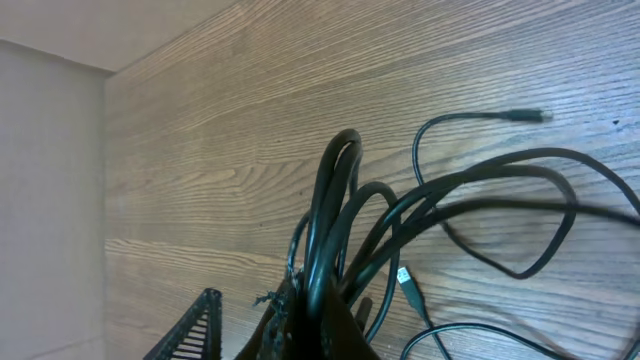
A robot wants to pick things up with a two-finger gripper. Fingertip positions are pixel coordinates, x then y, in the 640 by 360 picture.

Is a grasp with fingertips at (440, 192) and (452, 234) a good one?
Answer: No

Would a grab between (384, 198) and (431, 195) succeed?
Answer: No

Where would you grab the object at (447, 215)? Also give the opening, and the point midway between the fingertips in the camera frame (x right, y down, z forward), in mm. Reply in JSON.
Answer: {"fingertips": [[416, 211], [470, 211]], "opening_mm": 48, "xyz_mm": [116, 31, 300]}

